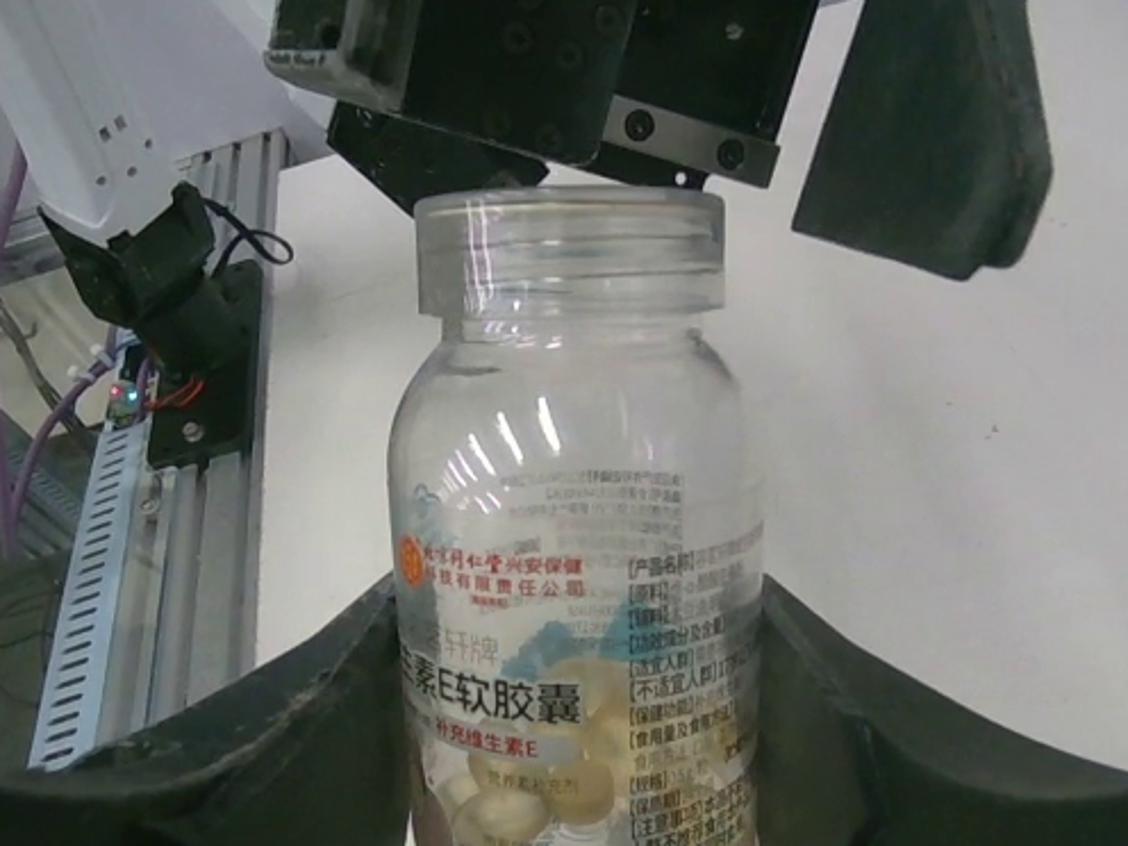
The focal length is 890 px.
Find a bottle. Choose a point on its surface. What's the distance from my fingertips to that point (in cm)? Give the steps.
Where the fingertips would meet: at (586, 589), depth: about 14.9 cm
Bottle: at (578, 521), depth: about 9.9 cm
Ahead = object depth - fingertip depth = 9.9 - 14.9 = -5.0 cm
Right of the fingertips: about 0.0 cm
Down from the fingertips: about -1.3 cm
Total distance = sqrt(ahead^2 + right^2 + down^2) = sqrt((-5.0)^2 + 0.0^2 + (-1.3)^2) = 5.2 cm
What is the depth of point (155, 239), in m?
0.526
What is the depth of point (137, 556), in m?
0.533
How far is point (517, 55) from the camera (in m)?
0.154
